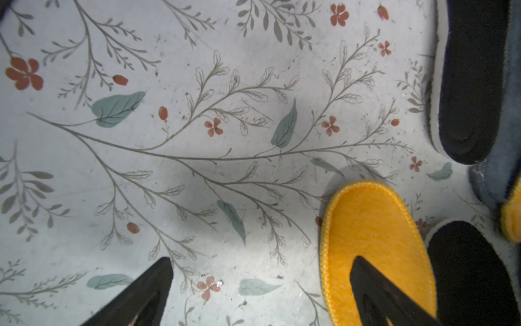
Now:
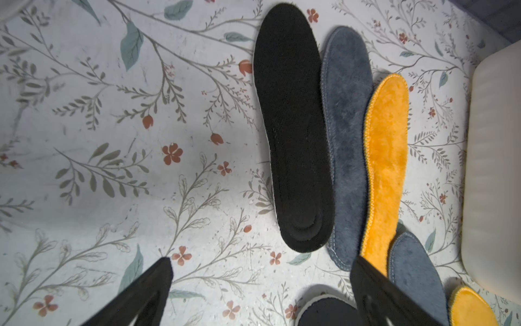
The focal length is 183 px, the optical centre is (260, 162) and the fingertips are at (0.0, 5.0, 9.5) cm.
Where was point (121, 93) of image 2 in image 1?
out of view
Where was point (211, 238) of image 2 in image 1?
[359, 119]
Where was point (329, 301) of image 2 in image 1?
[462, 227]
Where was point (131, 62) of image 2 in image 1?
out of view
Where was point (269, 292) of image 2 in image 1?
[402, 197]
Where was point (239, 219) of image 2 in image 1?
[389, 109]
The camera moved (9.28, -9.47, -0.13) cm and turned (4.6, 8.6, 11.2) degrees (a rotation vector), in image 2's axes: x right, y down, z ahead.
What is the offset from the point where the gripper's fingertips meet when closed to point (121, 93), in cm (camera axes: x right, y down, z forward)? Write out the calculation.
Same point in image 1: out of view, so can't triangulate
Depth by eye ≈ 14.9 cm
Right of the camera ≈ -11.3 cm
Down from the camera ≈ -5.3 cm
Offset = (right, down, depth) - fingertips = (-11.3, -5.3, 14.9) - (0.0, 5.0, 9.5) = (-11.3, -10.3, 5.4) cm
Would the fingertips close on that exact spot? no
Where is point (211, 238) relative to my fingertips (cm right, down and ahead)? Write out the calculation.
Same point in image 1: (359, 119)
Lens distortion: small
Corrected for the turn = (359, 119) rotated by (-4.6, -8.6, -11.2) degrees = (317, 122)
Parallax in y = 122 - 238 = -116 px
Pixels from centre = 122 - 162 = -40 px
Depth = (focal length × move down - pixels from centre × move ahead) / parallax = (183 × (-9.47) - (-40) × (-0.13)) / (-116) = (-1733.01 - 5.2) / (-116) = -1738.21 / (-116) = 15.0 cm
Right of the camera ≈ -4.0 cm
Down from the camera ≈ 5.9 cm
Offset = (right, down, depth) - fingertips = (-4.0, 5.9, 15.0) - (0.0, 5.0, 9.5) = (-4.0, 0.9, 5.5) cm
Would the fingertips close on that exact spot? no
